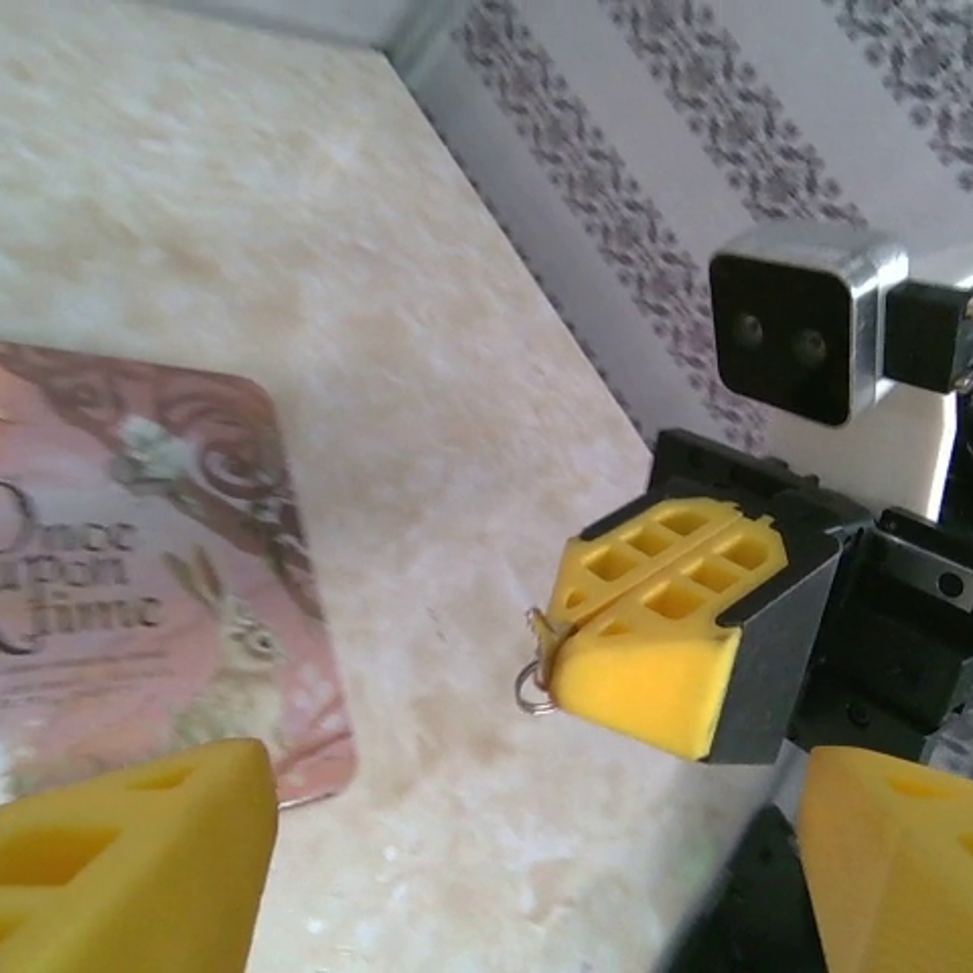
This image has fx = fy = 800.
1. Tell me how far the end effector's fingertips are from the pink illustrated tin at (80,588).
Roughly 0.219 m.
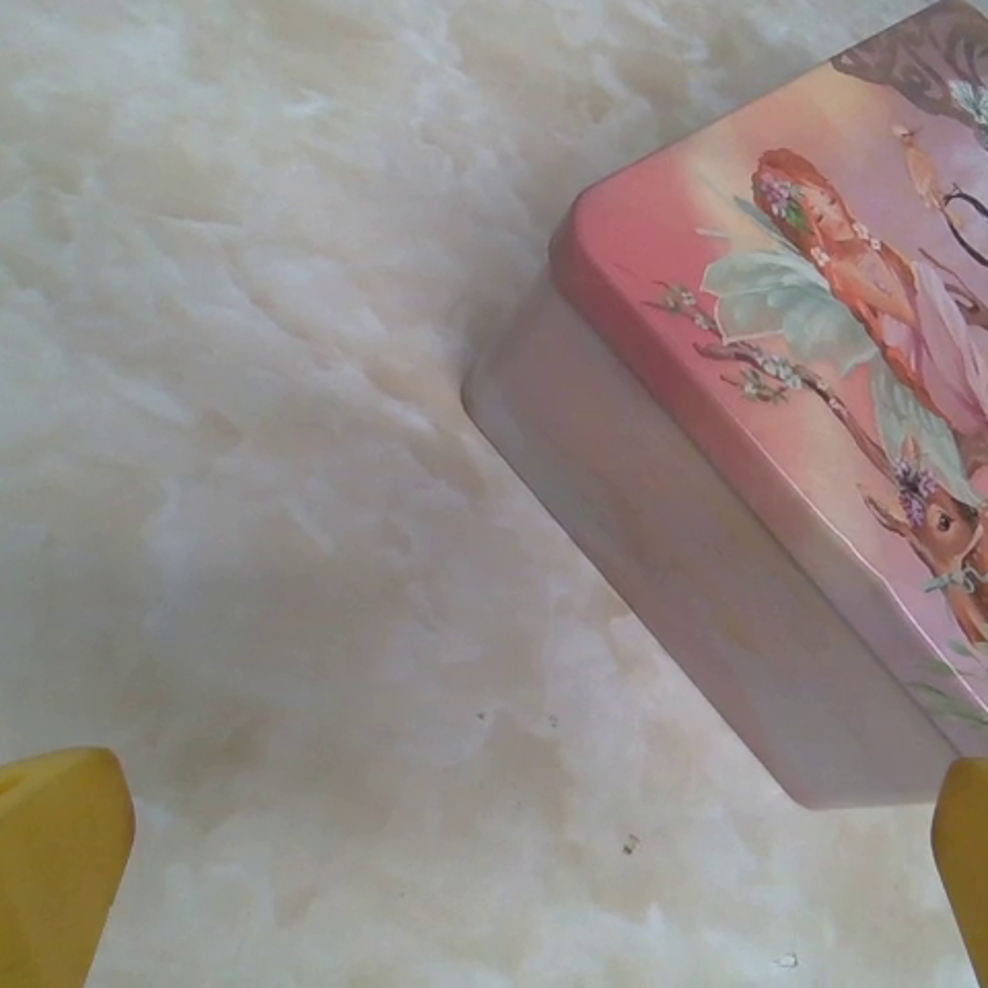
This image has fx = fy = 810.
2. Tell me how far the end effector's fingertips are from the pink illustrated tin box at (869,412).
Roughly 0.138 m.
